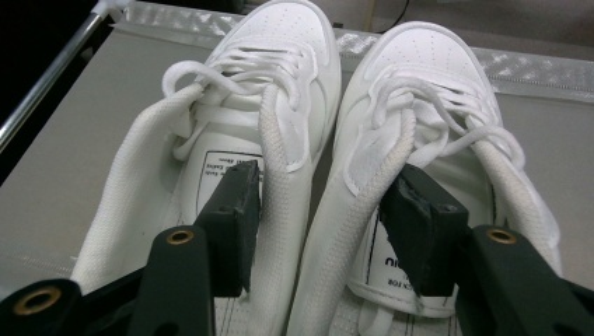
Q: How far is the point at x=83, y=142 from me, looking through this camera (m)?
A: 0.236 meters
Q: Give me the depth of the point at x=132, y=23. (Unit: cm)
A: 29.3 centimeters
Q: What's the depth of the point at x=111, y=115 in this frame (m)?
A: 0.246 meters
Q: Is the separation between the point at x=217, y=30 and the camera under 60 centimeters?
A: Yes
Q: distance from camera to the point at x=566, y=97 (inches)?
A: 9.8 inches
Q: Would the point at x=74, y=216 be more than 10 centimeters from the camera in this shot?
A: Yes
